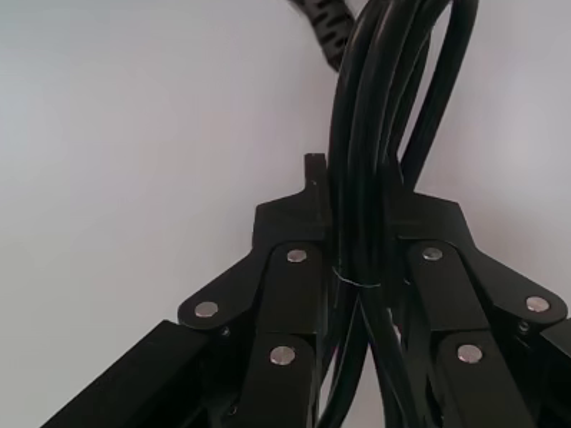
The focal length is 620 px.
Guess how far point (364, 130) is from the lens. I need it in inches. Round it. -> approximately 6 in
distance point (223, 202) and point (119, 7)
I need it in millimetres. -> approximately 96 mm
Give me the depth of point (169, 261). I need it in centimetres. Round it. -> approximately 28 cm
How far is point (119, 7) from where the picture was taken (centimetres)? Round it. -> approximately 27 cm
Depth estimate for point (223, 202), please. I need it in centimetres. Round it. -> approximately 27 cm
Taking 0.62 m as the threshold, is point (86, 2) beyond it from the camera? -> no
